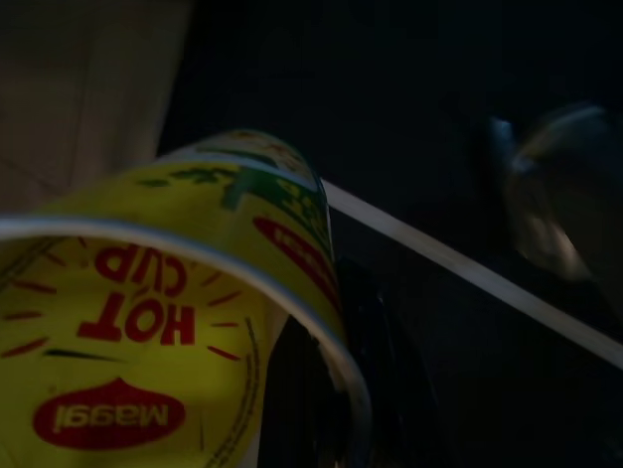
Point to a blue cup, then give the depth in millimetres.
not in the image
distance from camera to the yellow noodle cup at x=143, y=324?
approximately 108 millimeters
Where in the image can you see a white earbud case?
no white earbud case visible
Roughly how far is the point at x=236, y=361 from the point at x=129, y=380 in the actual scene?
approximately 28 millimeters
